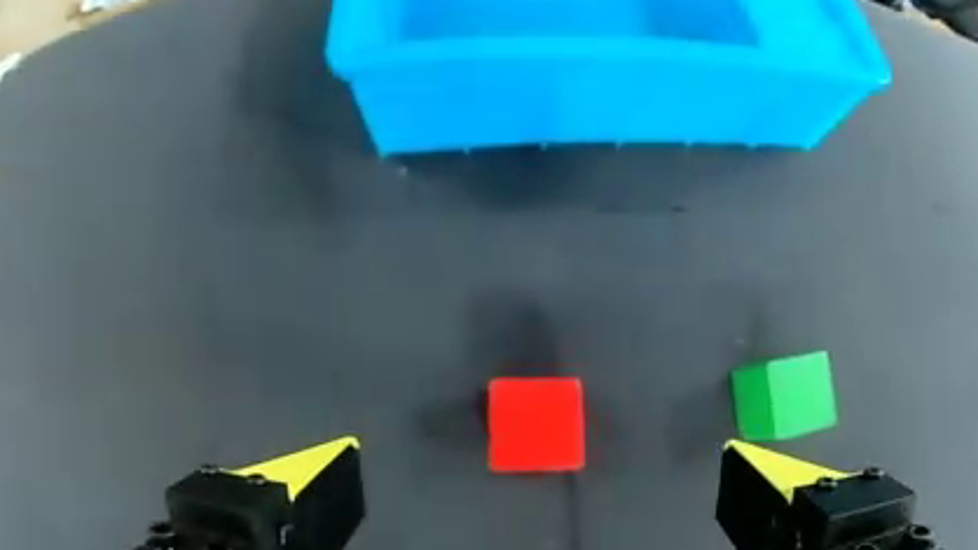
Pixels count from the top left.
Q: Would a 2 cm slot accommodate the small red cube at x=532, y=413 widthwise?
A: No.
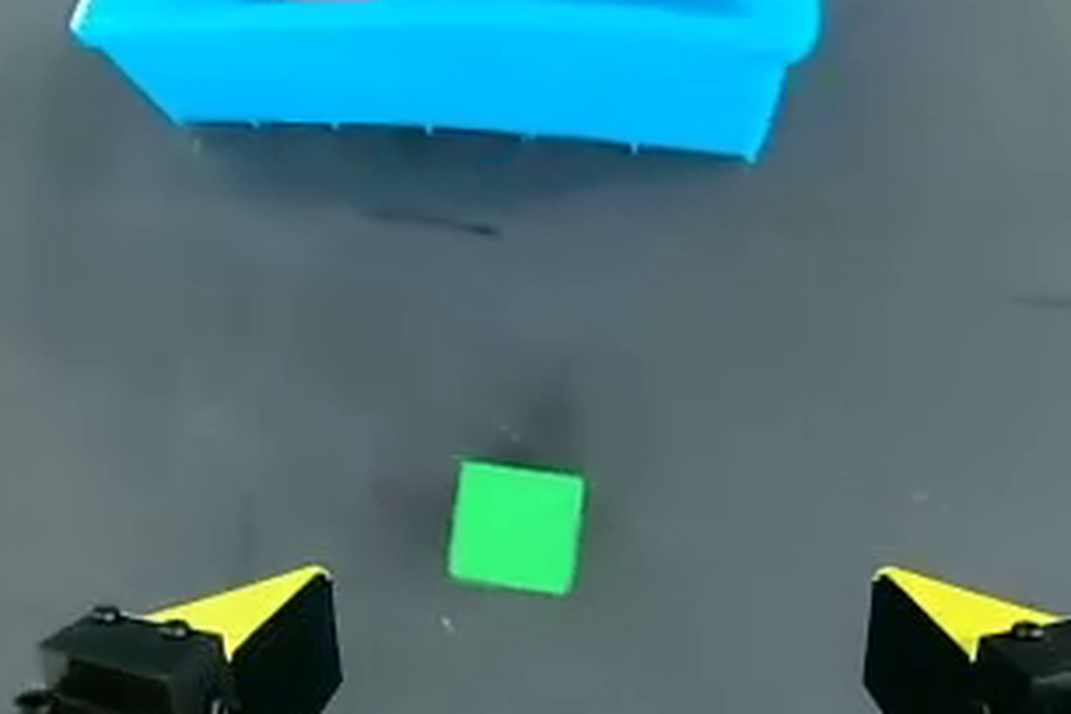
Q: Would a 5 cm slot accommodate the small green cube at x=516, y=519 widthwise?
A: Yes.
